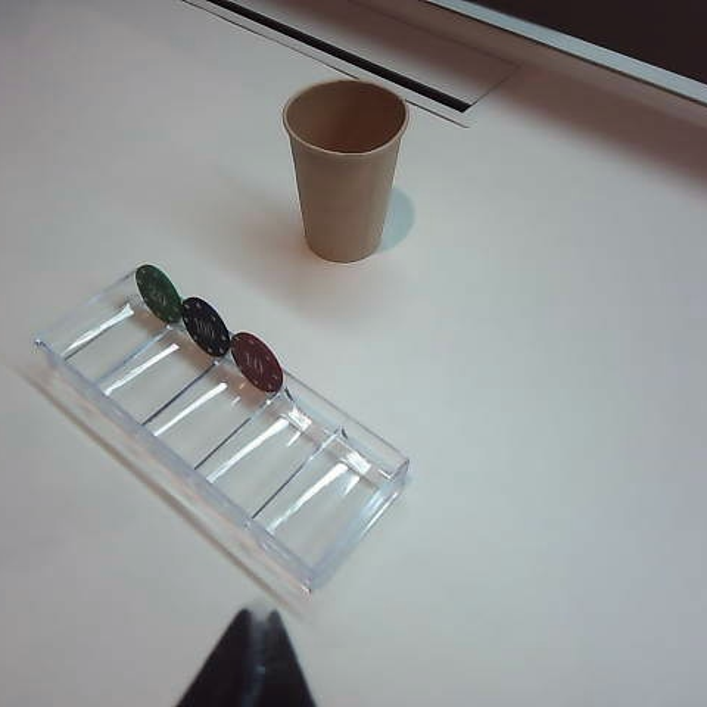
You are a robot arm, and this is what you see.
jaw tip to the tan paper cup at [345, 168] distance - 312 millimetres.
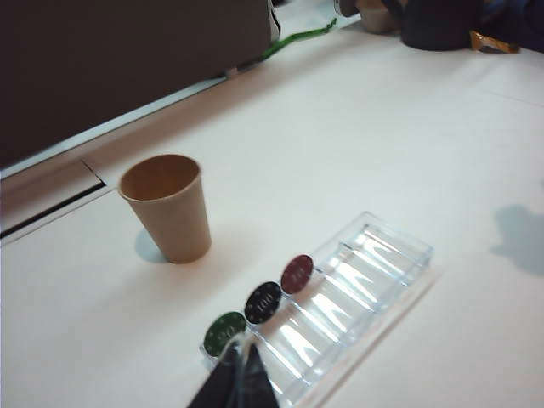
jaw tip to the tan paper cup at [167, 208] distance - 260 millimetres.
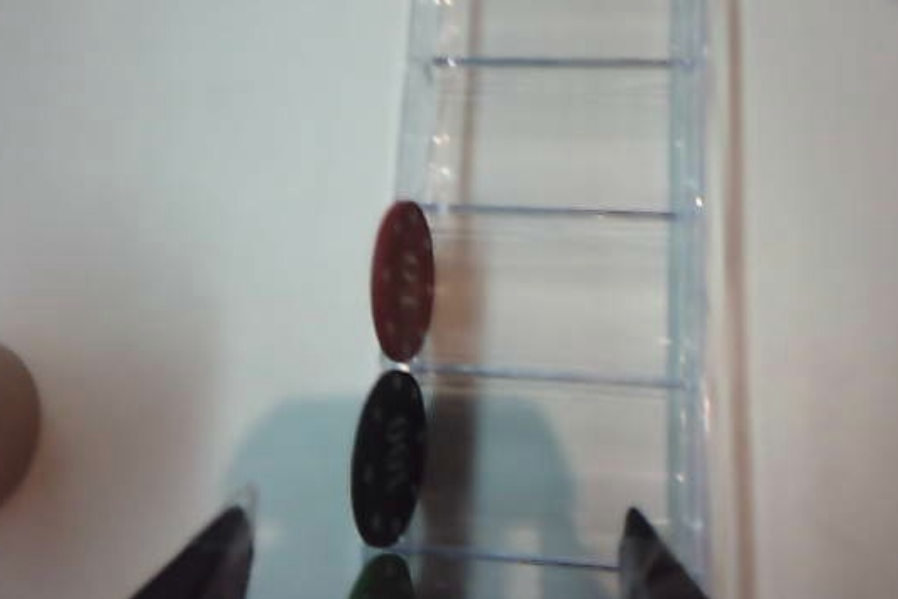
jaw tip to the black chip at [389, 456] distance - 79 millimetres.
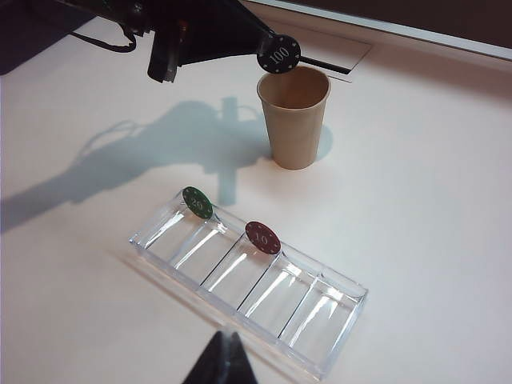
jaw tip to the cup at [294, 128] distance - 284 millimetres.
